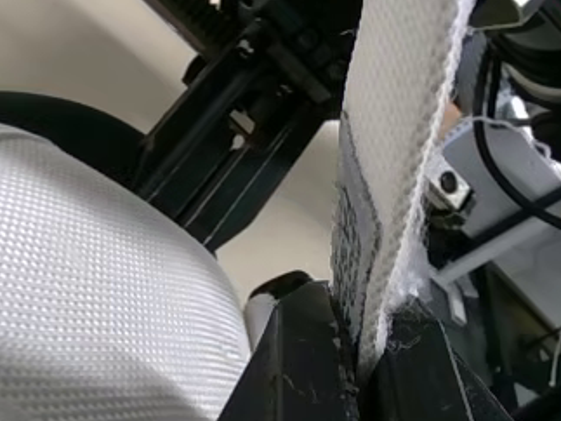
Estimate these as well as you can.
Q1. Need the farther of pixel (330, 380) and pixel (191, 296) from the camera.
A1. Between pixel (191, 296) and pixel (330, 380), the one that lies farther from the camera is pixel (191, 296).

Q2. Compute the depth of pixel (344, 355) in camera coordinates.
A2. Looking through the camera, pixel (344, 355) is about 71 mm away.

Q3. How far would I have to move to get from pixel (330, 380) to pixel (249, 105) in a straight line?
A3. Between pixel (330, 380) and pixel (249, 105), the distance is 106 mm.

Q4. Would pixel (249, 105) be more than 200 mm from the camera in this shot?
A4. No.

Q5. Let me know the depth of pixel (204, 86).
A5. Along the camera's viewing axis, pixel (204, 86) is 161 mm out.

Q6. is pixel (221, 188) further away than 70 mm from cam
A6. Yes.

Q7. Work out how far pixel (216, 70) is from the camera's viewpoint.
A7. The distance between the lens and pixel (216, 70) is 164 mm.

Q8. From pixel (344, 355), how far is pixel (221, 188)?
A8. distance from pixel (344, 355) to pixel (221, 188) is roughly 89 mm

